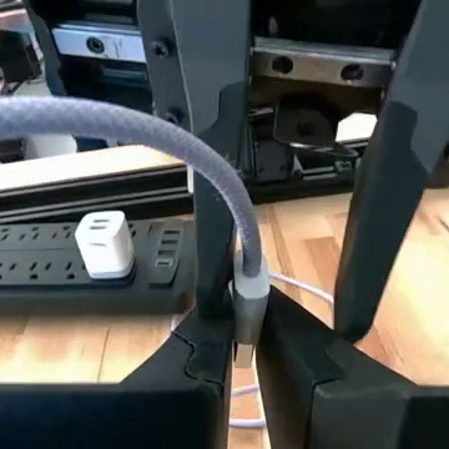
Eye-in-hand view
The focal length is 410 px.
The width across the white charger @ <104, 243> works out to 3.8 centimetres.
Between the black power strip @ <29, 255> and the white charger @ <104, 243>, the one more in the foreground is the white charger.
